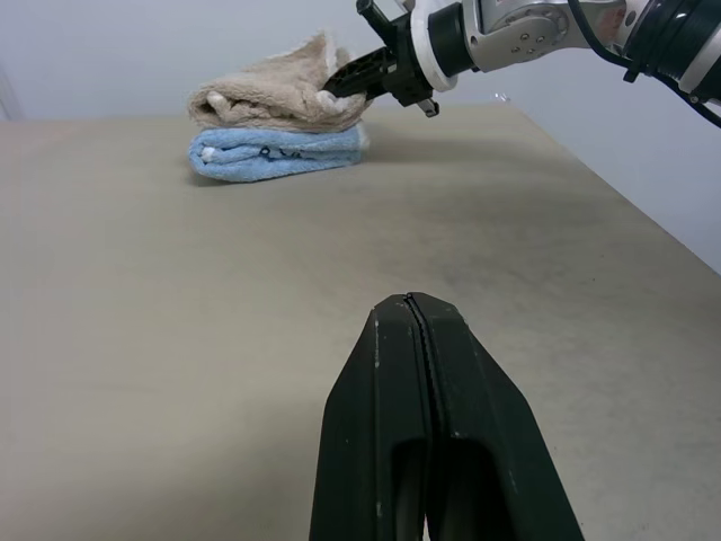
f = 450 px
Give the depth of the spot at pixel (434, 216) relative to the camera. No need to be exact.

Approx. 29 cm

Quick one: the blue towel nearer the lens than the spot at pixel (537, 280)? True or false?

False

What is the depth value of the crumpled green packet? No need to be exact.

Not visible

